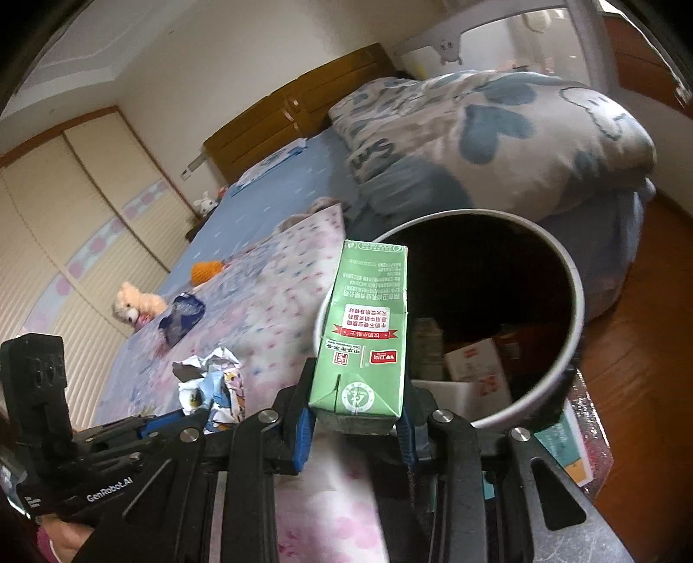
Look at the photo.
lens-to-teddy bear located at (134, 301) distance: 23.9 inches
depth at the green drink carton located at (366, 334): 4.0 inches
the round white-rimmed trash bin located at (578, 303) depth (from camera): 4.5 inches
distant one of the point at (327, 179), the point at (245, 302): the point at (327, 179)
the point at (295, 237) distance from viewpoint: 16.4 inches
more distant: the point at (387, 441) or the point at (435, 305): the point at (435, 305)
